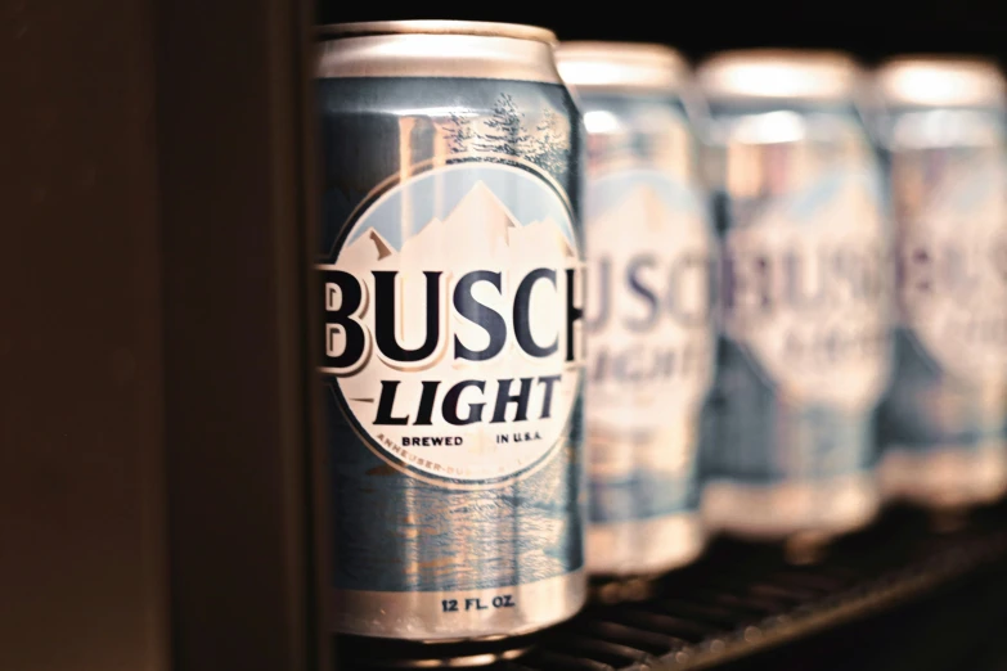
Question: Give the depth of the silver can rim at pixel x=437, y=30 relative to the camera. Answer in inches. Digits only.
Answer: 14.5

